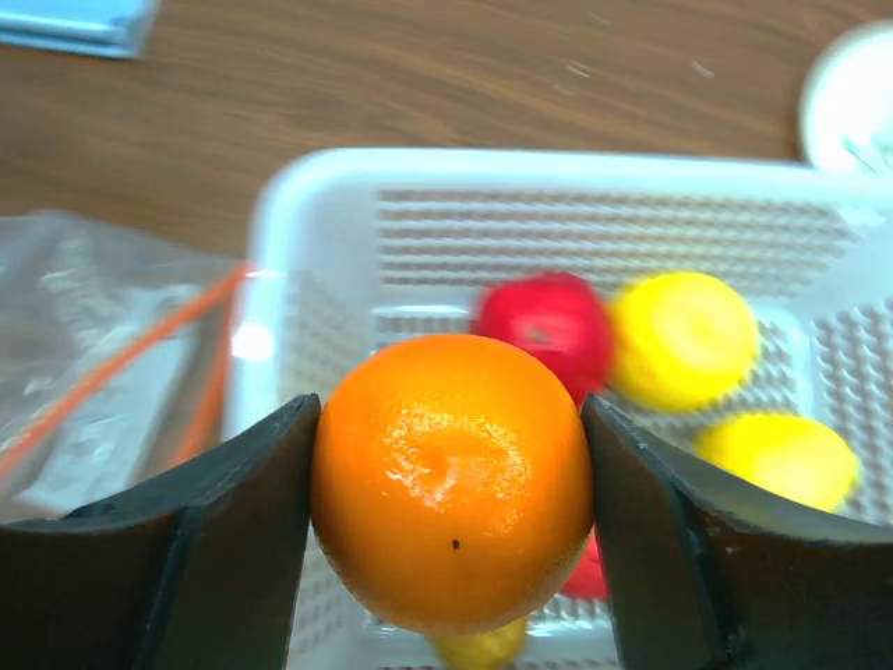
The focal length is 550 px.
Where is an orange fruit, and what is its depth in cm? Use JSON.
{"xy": [451, 496], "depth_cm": 10.7}
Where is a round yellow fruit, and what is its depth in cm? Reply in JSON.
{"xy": [687, 334], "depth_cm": 26.8}
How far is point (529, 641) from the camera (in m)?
0.285
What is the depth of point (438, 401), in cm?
11.6
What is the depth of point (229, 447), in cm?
10.5
